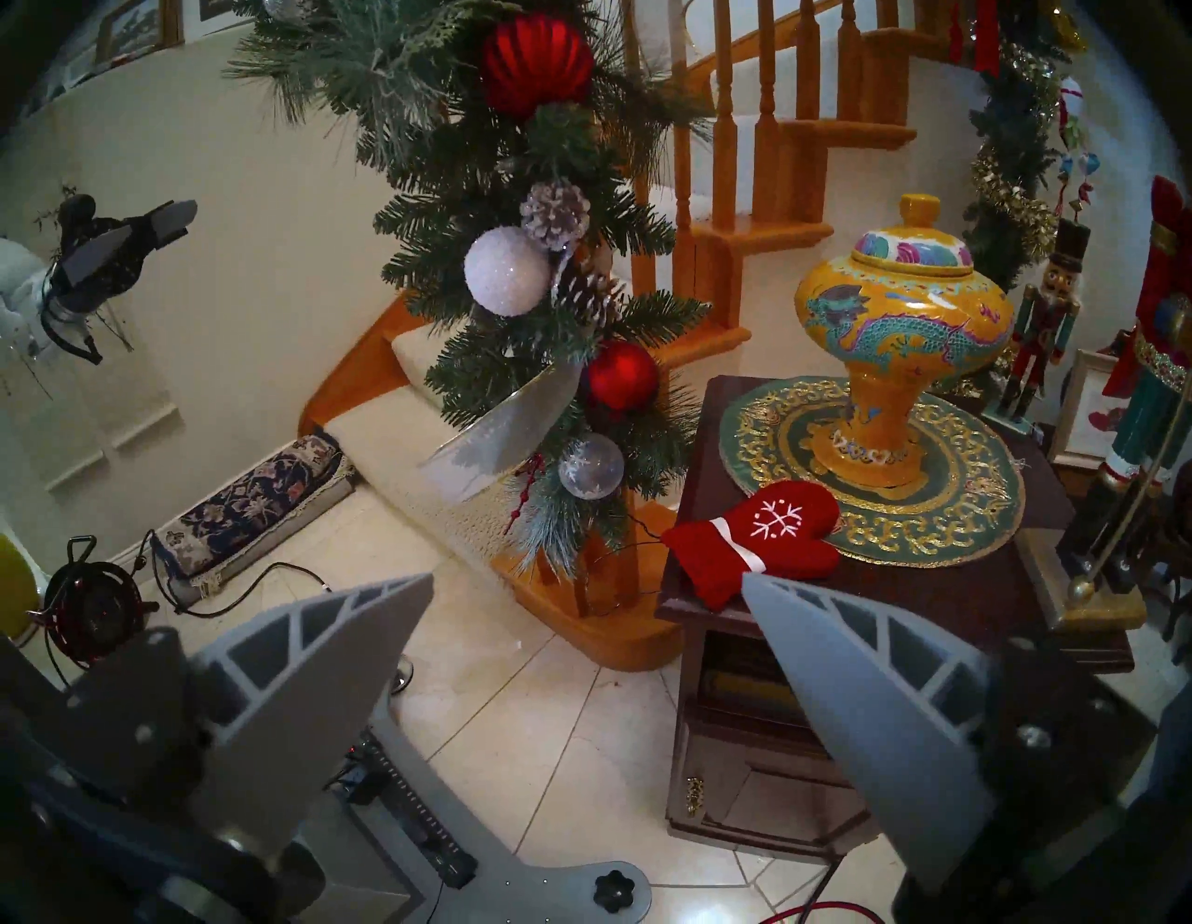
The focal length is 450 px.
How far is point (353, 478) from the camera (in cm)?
157.2
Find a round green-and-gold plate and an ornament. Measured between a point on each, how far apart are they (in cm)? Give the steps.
Round green-and-gold plate: pixel (962, 511), depth ≈ 30.2 cm
Ornament: pixel (506, 268), depth ≈ 33.2 cm
Offset across the image ≈ 38.5 cm
Depth offset = 33.2 - 30.2 = 3.0 cm
Total distance = sqrt(offset across the image^2 + depth offset^2) = sqrt(38.5^2 + 3.0^2) = 38.6 cm
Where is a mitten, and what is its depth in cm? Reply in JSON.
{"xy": [775, 531], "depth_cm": 29.1}
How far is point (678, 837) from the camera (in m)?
0.681
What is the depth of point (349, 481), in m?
1.549
